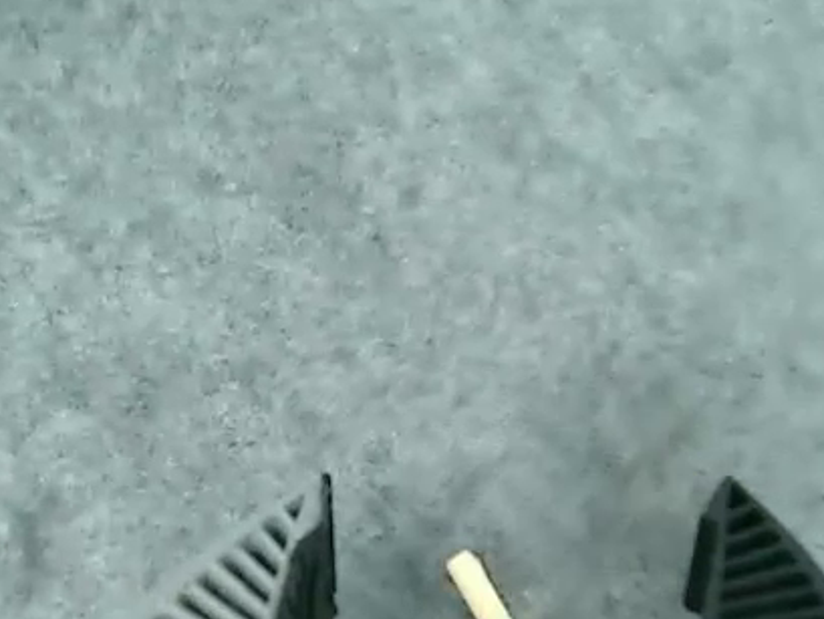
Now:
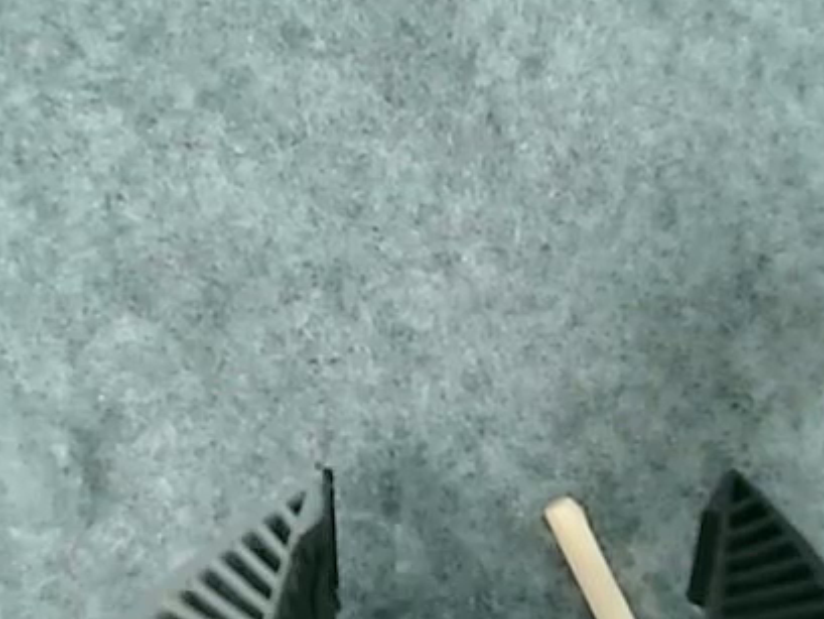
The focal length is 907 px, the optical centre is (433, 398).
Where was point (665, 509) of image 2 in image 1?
[557, 559]
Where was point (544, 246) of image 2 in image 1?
[429, 340]
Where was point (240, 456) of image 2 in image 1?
[169, 531]
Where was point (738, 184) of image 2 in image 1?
[587, 284]
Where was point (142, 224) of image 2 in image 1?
[79, 333]
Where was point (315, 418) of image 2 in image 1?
[236, 494]
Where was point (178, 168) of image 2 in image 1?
[111, 286]
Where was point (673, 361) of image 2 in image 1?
[548, 431]
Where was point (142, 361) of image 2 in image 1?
[78, 449]
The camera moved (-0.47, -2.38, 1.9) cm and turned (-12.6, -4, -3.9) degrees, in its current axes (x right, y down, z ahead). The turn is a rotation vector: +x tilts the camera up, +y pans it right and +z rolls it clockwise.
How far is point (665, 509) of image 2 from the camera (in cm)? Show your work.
Match in image 1: (557, 559)
Lens distortion: small
Corrected for the turn = (557, 559) rotated by (12.6, 4, 3.9) degrees = (615, 369)
Parallax in y = 369 - 509 = -140 px
Pixels from centre = 369 - 398 = -29 px
Depth = (focal length * move down - pixels from centre * move ahead) / parallax = (907 * (-2.38) - (-29) * 1.9) / (-140) = (-2158.66 - (-55.1)) / (-140) = -2103.56 / (-140) = 15.0 cm
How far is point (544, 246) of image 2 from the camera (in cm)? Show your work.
Match in image 1: (429, 340)
Lens distortion: small
Corrected for the turn = (429, 340) rotated by (12.6, 4, 3.9) degrees = (505, 135)
Parallax in y = 135 - 246 = -111 px
Pixels from centre = 135 - 398 = -263 px
Depth = (focal length * move down - pixels from centre * move ahead) / parallax = (907 * (-2.38) - (-263) * 1.9) / (-111) = (-2158.66 - (-499.7)) / (-111) = -1658.96 / (-111) = 14.9 cm
